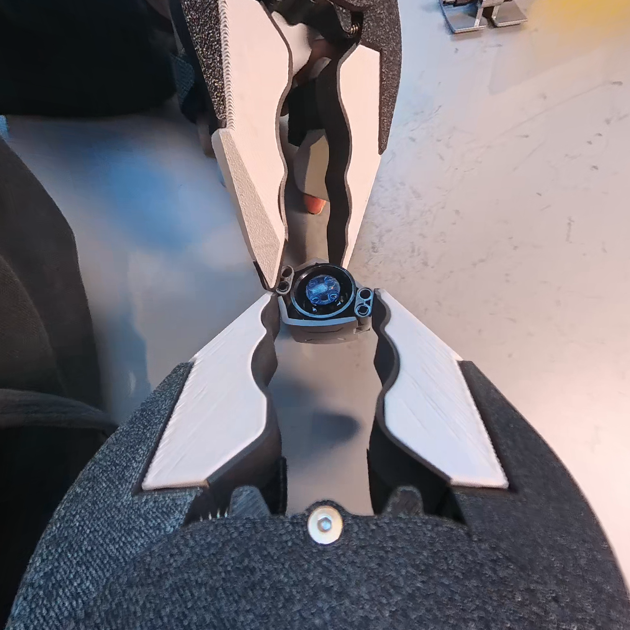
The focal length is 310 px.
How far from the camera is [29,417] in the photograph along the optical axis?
0.355ft

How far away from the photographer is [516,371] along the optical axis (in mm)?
159

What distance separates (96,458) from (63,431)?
0.094 meters

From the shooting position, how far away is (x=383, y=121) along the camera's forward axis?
0.148m

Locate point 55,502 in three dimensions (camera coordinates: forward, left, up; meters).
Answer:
(0.139, 0.113, -0.083)

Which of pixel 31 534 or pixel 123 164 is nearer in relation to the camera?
pixel 31 534

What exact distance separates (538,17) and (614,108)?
96 millimetres

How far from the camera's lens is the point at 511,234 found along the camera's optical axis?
0.182 metres

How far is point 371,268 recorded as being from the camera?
0.182 meters

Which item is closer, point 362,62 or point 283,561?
point 283,561

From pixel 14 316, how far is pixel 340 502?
161 mm

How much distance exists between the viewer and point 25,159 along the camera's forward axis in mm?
220

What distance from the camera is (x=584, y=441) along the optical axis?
14.6 cm

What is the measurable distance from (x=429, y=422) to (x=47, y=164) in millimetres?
280

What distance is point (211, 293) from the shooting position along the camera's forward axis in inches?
7.24

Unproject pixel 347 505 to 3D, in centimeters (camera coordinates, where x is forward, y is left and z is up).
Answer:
(14.6, -1.7, -9.3)

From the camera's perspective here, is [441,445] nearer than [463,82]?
Yes

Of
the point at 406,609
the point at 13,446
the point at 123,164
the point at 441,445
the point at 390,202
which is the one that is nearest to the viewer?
the point at 406,609

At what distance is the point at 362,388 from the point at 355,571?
119mm

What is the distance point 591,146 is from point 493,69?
0.087 metres

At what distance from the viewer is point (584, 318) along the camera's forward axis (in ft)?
0.539

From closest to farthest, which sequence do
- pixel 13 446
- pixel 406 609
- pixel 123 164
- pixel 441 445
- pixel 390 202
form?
pixel 406 609 → pixel 441 445 → pixel 13 446 → pixel 390 202 → pixel 123 164

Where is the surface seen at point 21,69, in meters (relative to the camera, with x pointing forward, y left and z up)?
(0.213, 0.186, 0.156)
